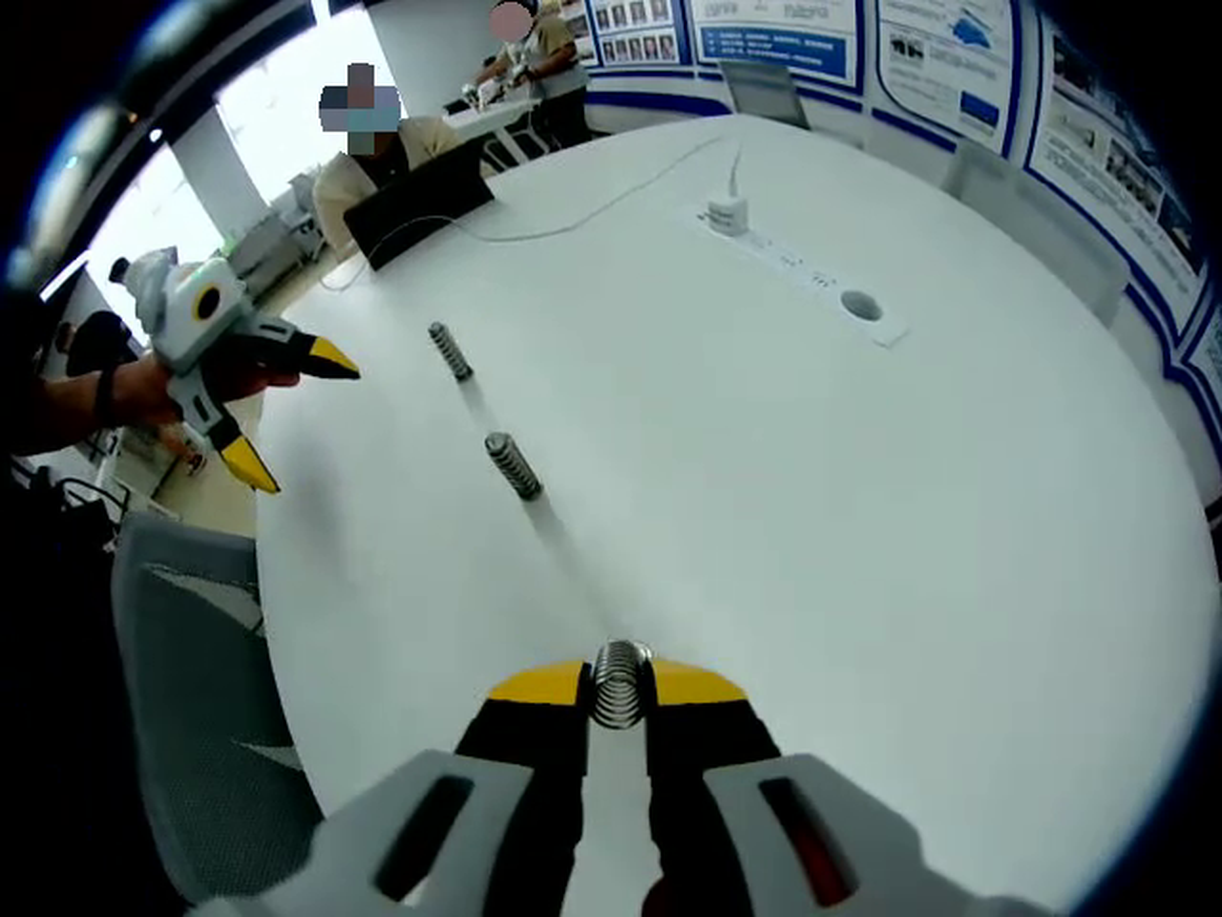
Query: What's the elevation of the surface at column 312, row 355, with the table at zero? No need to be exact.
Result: It's 0.09 m up.
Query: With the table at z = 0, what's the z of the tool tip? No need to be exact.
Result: The tips are 0.07 m up.
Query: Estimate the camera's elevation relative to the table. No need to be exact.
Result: It's 0.21 m up.
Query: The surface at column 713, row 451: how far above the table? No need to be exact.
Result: Its height is 0.00 m.
